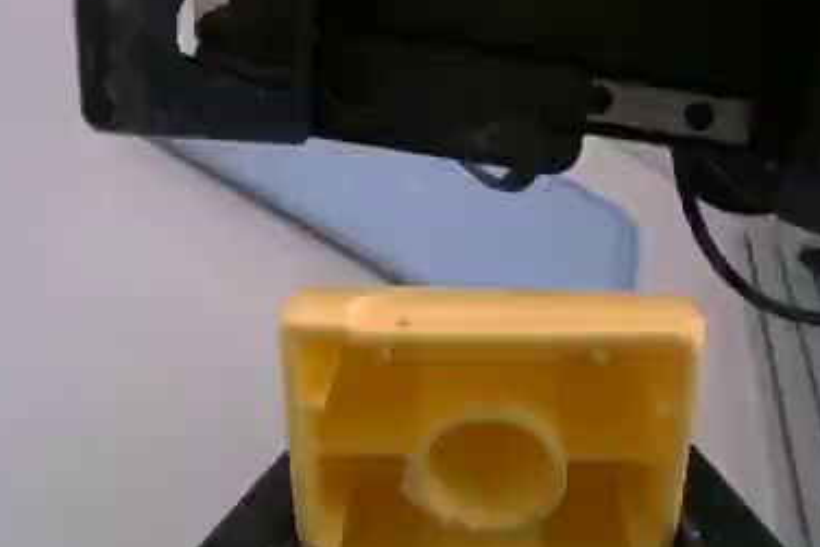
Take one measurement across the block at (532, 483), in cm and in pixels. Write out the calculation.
Real size ≈ 3.3 cm
Endpoints: (291, 483), (683, 483)
Apparent size = 683 − 291 = 392 px
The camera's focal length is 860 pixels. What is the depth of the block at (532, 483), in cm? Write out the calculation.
Distance = focal length × real size / apparent size = 860 × 3.3 / 392 = 7.2 cm
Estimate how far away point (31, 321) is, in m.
0.399
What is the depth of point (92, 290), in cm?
43.2
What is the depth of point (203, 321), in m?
0.453
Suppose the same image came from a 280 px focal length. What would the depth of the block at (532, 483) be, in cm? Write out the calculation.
Distance = focal length × real size / apparent size = 280 × 3.3 / 392 = 2.4 cm
